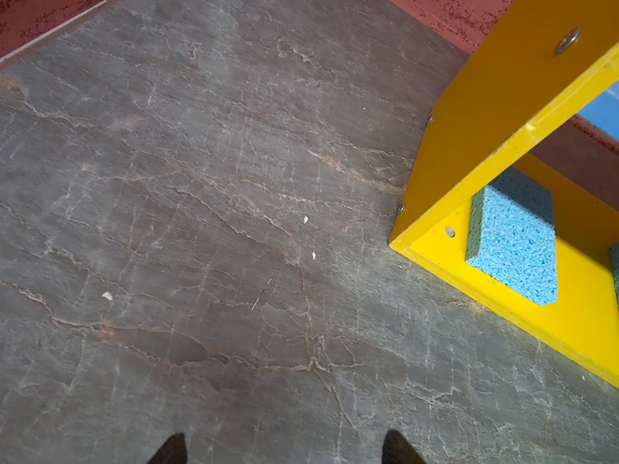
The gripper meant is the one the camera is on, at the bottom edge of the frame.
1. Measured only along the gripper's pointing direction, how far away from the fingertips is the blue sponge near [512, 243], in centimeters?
approx. 17.7 cm
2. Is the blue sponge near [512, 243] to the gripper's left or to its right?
right
